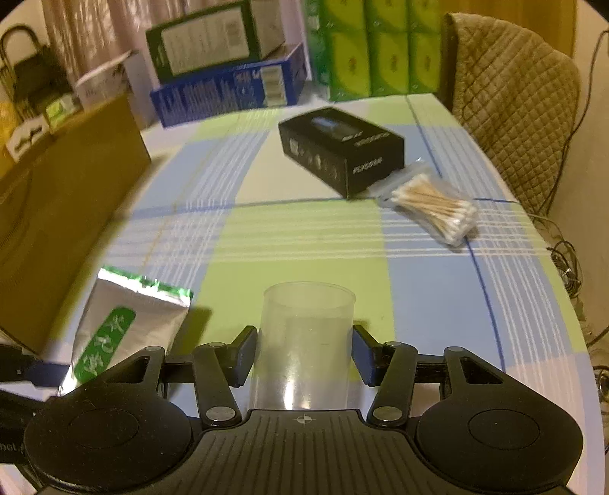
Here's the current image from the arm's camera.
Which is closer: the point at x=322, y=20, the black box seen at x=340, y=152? The black box seen at x=340, y=152, by the look of it.
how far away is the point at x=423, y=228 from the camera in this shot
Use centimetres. Roughly 23.4 centimetres.
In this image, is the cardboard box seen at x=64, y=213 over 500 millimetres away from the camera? No
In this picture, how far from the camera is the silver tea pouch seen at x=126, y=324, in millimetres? Maybe 155 millimetres.
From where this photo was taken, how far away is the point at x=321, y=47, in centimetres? Close to 36.7 centimetres.
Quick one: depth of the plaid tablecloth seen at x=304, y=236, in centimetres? Somewhere near 24.5 centimetres.
